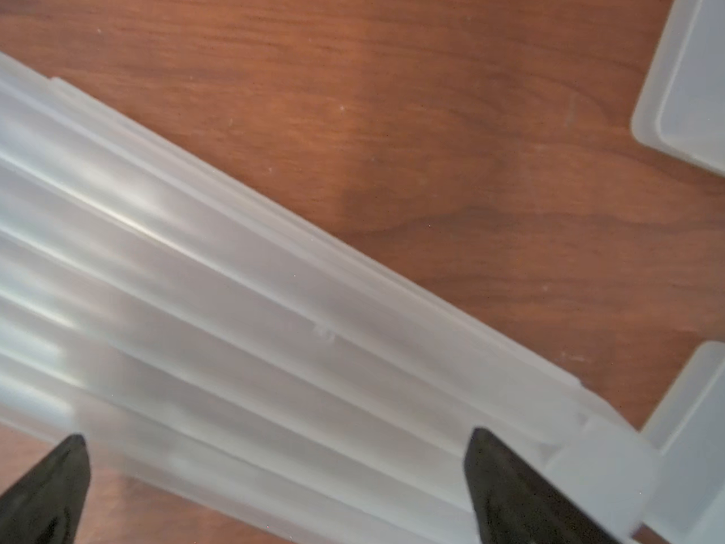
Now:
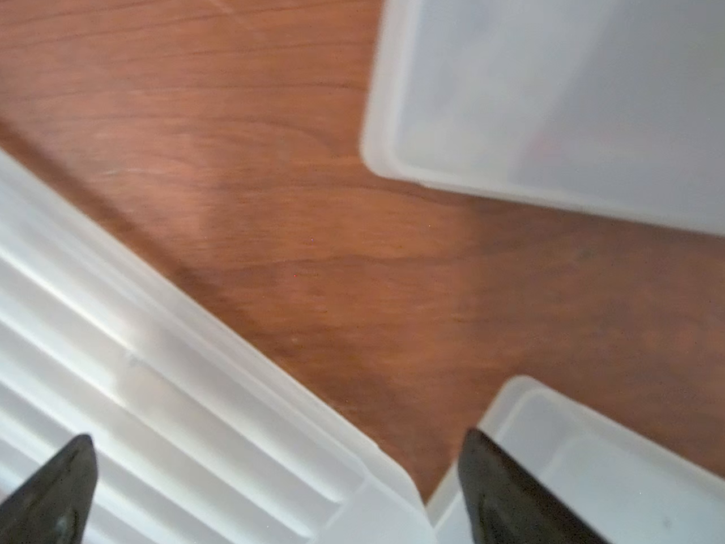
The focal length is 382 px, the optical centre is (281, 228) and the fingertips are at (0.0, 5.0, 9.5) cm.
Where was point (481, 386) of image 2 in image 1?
[679, 348]
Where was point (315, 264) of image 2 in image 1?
[576, 219]
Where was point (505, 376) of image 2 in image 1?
[699, 340]
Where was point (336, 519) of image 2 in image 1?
[557, 460]
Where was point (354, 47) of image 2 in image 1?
[642, 36]
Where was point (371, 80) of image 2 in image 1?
[649, 66]
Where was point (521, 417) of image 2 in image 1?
out of view
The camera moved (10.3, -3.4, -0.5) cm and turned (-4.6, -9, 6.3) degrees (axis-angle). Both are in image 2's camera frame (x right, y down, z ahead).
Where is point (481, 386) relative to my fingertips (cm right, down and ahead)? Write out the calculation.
Match in image 1: (679, 348)
Lens distortion: small
With the camera's turn undone = (679, 348) rotated by (4.6, 9, -6.3) degrees = (832, 281)
Parallax in x = 832 - 481 = 351 px
Pixels from centre = 832 - 281 = 551 px
Depth = (focal length * move right - pixels from centre * move ahead) / parallax = (382 * 10.3 - 551 * (-0.5)) / 351 = (3934.6 - (-275.5)) / 351 = 4210.1 / 351 = 12.0 cm
Right of the camera ≈ 6.3 cm
Down from the camera ≈ 4.7 cm
From the fingertips = (right, down, depth) - fingertips = (6.3, 4.7, 12.0) - (0.0, 5.0, 9.5) = (6.3, -0.3, 2.5) cm
Between the fingers? no
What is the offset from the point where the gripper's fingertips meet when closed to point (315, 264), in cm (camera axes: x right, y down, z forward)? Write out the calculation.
Match in image 1: (576, 219)
Lens distortion: small
With the camera's turn undone = (576, 219) rotated by (4.6, 9, -6.3) degrees = (684, 143)
Parallax in x = 684 - 315 = 369 px
Pixels from centre = 684 - 281 = 403 px
Depth = (focal length * move right - pixels from centre * move ahead) / parallax = (382 * 10.3 - 403 * (-0.5)) / 369 = (3934.6 - (-201.5)) / 369 = 4136.1 / 369 = 11.2 cm
Right of the camera = (x - centre x) * depth / focal length = (315 - 281) * 11.2 / 382 = 1.0 cm
Down from the camera = (y - centre y) * depth / focal length = (264 - 228) * 11.2 / 382 = 1.1 cm
From the fingertips = (right, down, depth) - fingertips = (1.0, 1.1, 11.2) - (0.0, 5.0, 9.5) = (1.0, -3.9, 1.7) cm
Between the fingers? no
